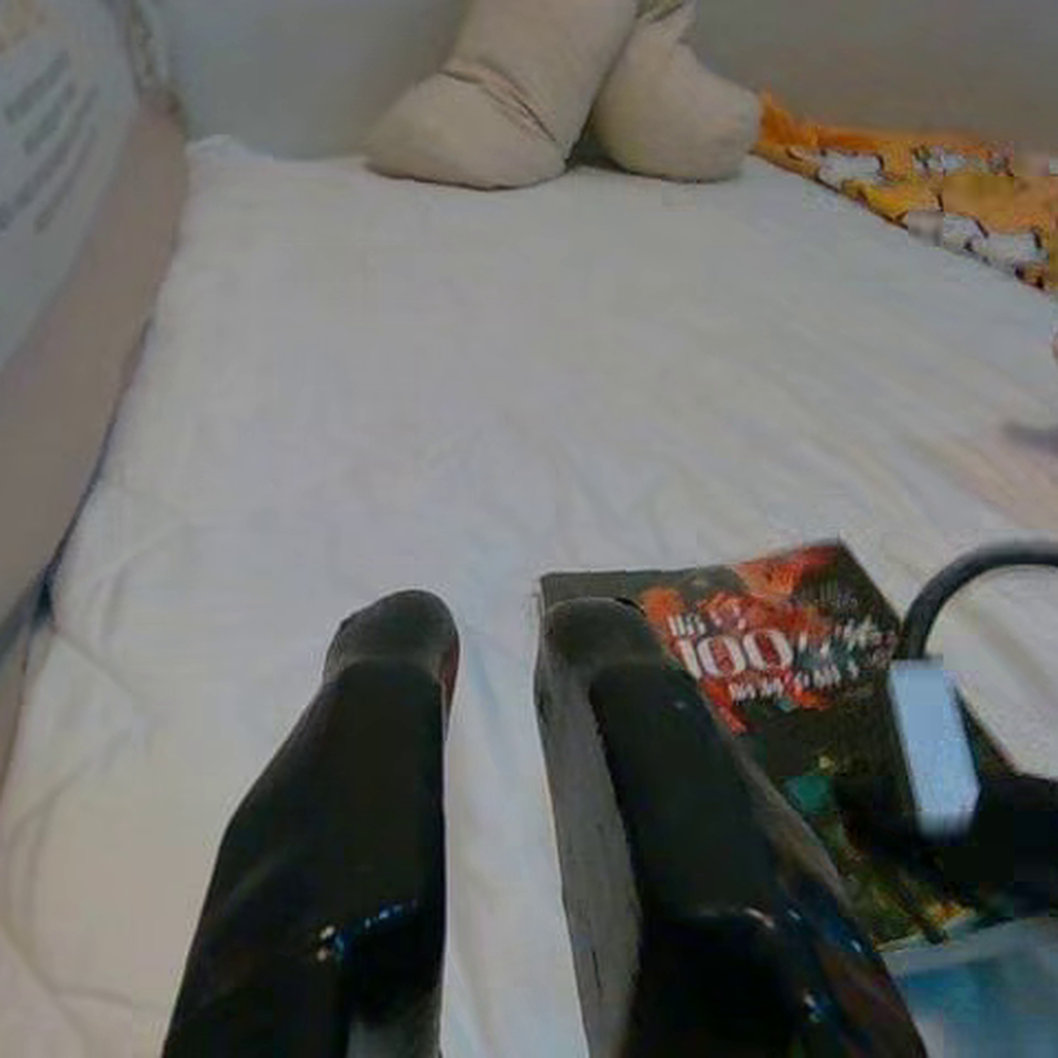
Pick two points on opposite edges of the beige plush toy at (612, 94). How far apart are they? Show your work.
Real size ≈ 42.0 cm
Edges: (406, 94), (750, 94)
Size in pixels = 750 − 406 = 344 px
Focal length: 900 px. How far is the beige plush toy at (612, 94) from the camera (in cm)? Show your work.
Depth = focal length × real size ÷ size in pixels = 900 × 42.0 ÷ 344 = 109.9 cm
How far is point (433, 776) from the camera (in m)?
0.07
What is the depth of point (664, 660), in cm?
8.1
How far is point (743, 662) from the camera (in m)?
0.38
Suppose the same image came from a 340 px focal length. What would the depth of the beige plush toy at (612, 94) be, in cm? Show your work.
Depth = focal length × real size ÷ size in pixels = 340 × 42.0 ÷ 344 = 41.5 cm
